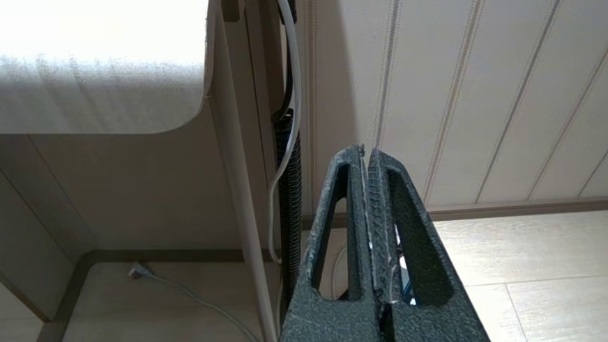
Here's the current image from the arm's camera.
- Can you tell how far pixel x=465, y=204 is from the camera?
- 113.5 centimeters
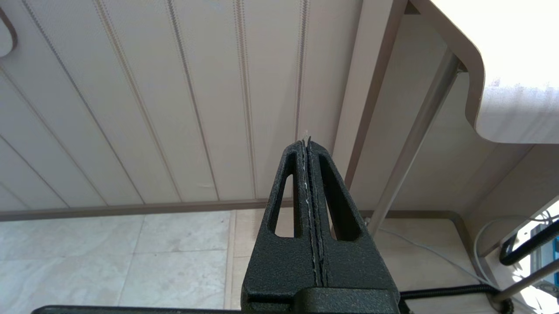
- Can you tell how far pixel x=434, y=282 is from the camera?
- 83.8 centimeters
